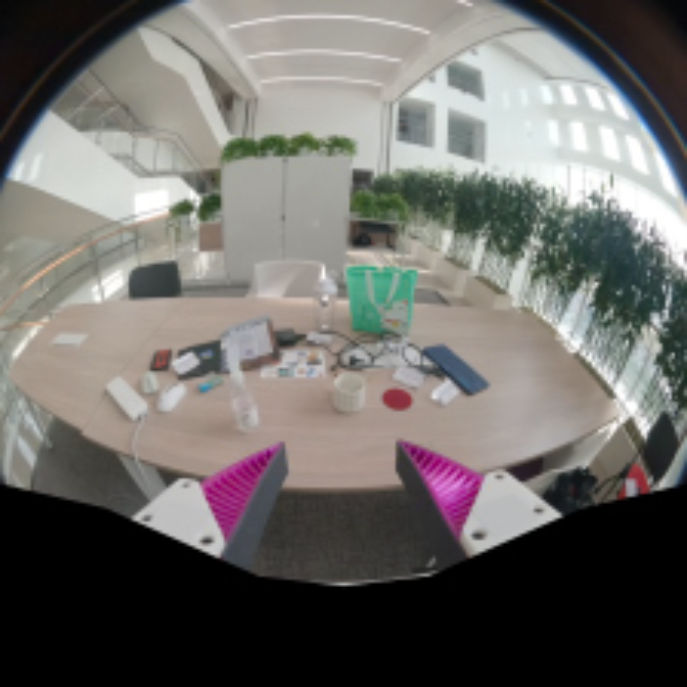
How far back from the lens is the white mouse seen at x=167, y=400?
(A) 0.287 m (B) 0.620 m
(B) 0.620 m
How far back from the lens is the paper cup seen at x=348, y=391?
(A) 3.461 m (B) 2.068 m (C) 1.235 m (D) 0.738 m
(D) 0.738 m
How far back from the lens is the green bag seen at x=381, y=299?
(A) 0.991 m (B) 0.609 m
(A) 0.991 m
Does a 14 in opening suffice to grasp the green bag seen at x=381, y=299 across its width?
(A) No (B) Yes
(B) Yes
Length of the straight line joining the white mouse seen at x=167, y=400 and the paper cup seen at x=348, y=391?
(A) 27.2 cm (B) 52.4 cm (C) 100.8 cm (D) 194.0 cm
(B) 52.4 cm
